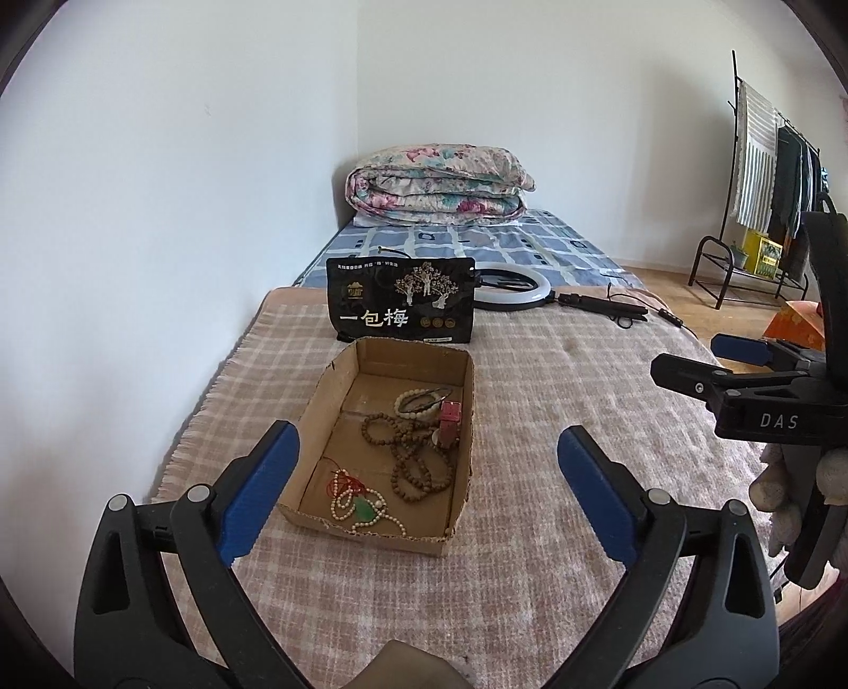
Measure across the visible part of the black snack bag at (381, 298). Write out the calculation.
Physical span ≈ 23.4 cm
Edges: (327, 298), (472, 300)
Span in the image = √((472 − 327)² + (300 − 298)²) = 145 px
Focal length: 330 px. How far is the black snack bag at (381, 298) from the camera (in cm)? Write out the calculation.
Depth = focal length × physical span ÷ span in the image = 330 × 23.4 ÷ 145 = 53.3 cm
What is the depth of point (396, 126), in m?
1.43
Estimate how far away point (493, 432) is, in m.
0.39
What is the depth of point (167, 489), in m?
0.28
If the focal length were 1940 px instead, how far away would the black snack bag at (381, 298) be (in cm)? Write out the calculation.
Depth = focal length × physical span ÷ span in the image = 1940 × 23.4 ÷ 145 = 313.1 cm
